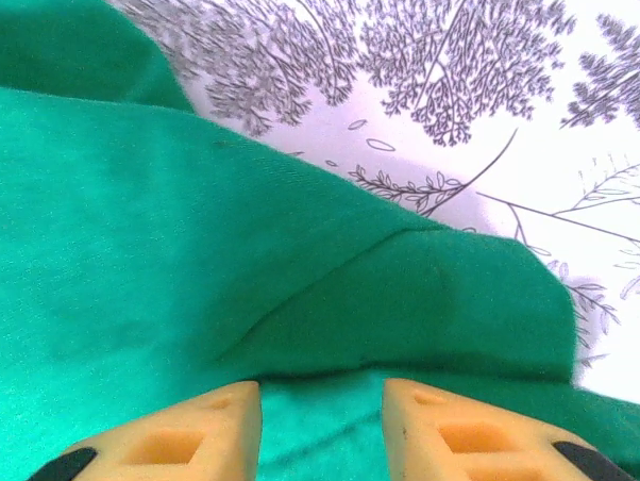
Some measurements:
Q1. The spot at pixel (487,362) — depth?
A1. 12.0 cm.

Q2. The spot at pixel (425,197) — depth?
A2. 13.1 cm.

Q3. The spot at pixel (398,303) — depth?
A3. 11.6 cm.

